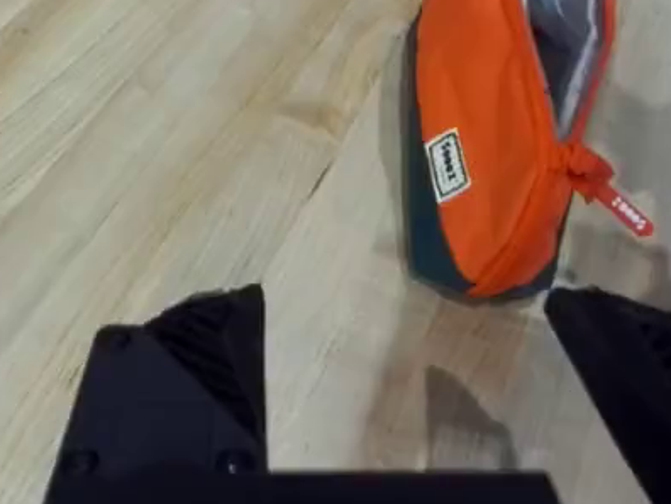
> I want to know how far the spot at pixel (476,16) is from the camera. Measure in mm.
It's about 327mm away.
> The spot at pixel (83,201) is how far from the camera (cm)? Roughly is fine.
Maybe 33cm.
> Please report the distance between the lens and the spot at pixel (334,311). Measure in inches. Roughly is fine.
It's 13in away.
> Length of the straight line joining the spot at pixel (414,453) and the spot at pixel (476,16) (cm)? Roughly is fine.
Close to 22cm.
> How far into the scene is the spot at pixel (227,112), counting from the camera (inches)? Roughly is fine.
Roughly 15in.
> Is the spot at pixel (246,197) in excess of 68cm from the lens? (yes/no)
no
